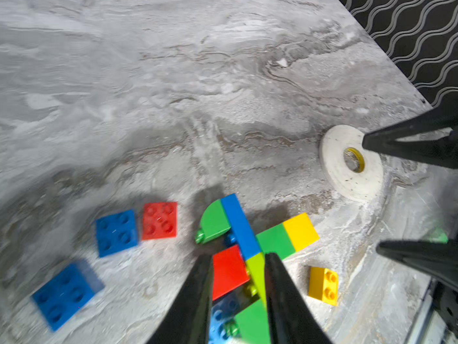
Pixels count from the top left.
[request] i wonder if the red square @ (160, 212) is wider than 71 millimetres
[reply] no
[request] Let me know the depth of the red square @ (160, 212). Give it in mm. A rough figure will do. Say it as you would aloud.
[reply] two hundred fourteen millimetres
